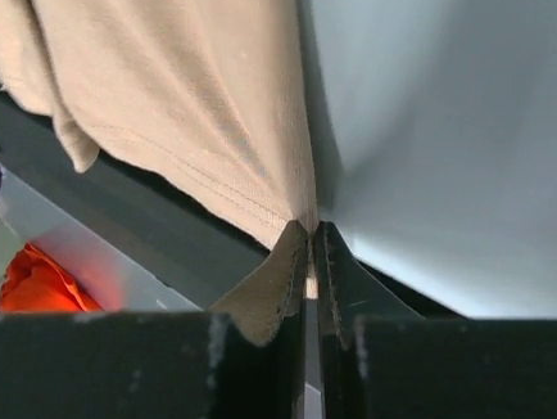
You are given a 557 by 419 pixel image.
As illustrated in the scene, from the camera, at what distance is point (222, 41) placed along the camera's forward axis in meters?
0.157

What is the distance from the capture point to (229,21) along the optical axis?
149 millimetres

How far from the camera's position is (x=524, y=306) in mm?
143

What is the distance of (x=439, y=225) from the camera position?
0.473 feet

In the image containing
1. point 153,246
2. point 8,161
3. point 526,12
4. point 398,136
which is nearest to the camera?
point 526,12

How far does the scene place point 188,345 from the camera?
0.042 meters

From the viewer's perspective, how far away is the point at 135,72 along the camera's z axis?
8.50 inches

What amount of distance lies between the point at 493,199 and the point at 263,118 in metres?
0.079

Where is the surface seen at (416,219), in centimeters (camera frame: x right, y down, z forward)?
(4.1, 0.3, 14.8)

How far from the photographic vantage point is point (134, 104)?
235 millimetres

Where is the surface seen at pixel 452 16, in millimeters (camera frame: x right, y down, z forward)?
(36, -40, 100)

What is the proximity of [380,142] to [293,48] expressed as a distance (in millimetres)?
40

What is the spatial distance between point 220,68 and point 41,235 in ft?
1.773

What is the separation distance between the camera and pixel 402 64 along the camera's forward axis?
4.58 inches

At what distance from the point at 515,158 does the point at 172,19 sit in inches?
4.91

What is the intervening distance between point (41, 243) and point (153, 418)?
712 mm

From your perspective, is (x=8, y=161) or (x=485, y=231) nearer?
(x=485, y=231)

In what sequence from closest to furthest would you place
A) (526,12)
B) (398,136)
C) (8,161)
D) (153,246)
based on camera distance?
(526,12), (398,136), (153,246), (8,161)

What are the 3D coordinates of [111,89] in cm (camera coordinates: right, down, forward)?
(-7.9, -5.7, 23.9)

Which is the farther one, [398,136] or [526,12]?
[398,136]

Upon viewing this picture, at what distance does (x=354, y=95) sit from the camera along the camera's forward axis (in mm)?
132

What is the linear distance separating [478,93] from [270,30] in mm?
65

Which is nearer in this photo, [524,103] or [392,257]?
[524,103]
